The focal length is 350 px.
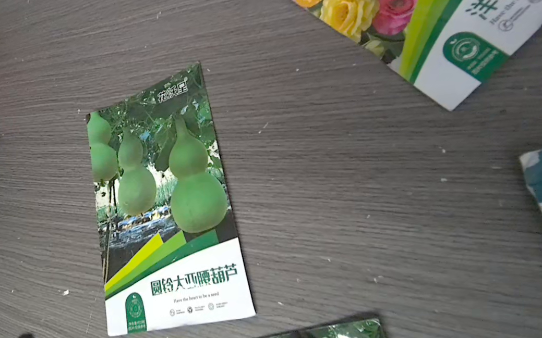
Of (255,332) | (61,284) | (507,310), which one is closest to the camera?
(507,310)

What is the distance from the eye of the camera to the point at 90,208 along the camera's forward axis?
0.912ft

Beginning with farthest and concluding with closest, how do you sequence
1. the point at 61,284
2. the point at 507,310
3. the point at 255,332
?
the point at 61,284, the point at 255,332, the point at 507,310

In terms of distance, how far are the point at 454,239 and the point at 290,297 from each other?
88 millimetres

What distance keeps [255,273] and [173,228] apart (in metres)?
0.065

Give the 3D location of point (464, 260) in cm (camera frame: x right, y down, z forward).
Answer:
(8.8, 4.0, 20.6)

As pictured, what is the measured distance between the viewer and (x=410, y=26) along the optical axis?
0.226 metres

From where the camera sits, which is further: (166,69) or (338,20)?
(166,69)

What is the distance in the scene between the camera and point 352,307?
0.705ft

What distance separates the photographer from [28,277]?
11.33 inches

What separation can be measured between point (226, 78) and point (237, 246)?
0.113 m

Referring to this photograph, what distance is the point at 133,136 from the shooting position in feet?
0.895

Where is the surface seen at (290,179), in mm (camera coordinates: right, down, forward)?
(9, 6, 235)

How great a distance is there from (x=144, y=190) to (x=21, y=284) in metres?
0.164

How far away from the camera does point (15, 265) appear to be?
29.6cm

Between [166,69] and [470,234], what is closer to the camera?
[470,234]

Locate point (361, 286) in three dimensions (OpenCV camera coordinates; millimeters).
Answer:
(45, 59, 215)

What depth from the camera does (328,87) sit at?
0.237 meters

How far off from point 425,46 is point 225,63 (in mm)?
123

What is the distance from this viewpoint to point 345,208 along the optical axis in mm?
224

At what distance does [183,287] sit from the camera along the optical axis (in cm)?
24.1

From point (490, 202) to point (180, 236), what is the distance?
0.570 ft

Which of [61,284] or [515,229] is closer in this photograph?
[515,229]
